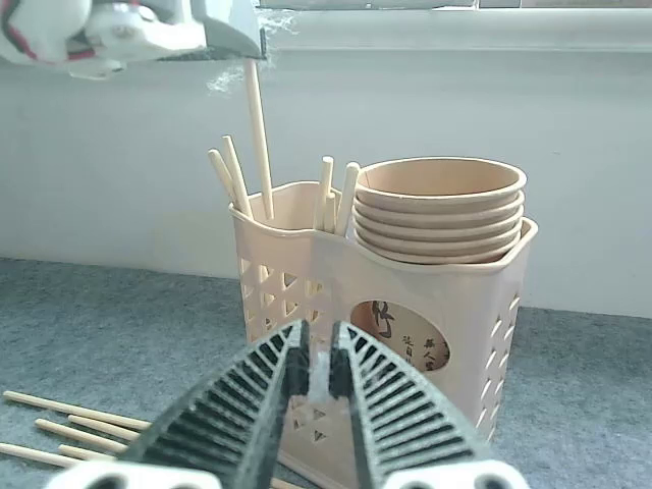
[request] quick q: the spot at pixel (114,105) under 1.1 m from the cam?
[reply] yes
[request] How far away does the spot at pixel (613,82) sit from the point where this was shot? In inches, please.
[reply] approximately 15.1 in
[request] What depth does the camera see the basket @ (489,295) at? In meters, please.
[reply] approximately 0.182 m
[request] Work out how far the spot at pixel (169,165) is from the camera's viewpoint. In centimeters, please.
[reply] approximately 50.5 cm
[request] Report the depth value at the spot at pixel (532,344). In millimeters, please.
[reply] approximately 408 mm
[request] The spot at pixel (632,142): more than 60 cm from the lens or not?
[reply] no
